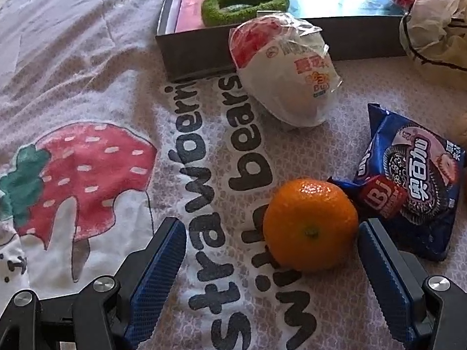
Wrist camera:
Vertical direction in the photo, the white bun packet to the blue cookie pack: down.
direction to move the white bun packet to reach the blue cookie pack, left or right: right
